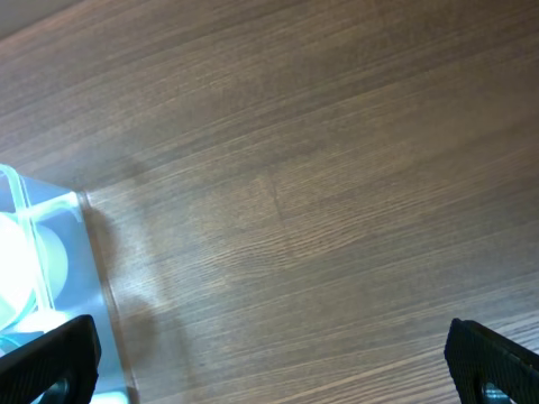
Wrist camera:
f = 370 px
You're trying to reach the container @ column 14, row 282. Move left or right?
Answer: left
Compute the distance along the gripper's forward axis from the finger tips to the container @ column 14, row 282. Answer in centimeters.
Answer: 24.5 centimeters
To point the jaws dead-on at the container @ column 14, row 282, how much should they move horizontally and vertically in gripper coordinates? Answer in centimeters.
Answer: left by 29.2 centimeters, down by 17.2 centimeters
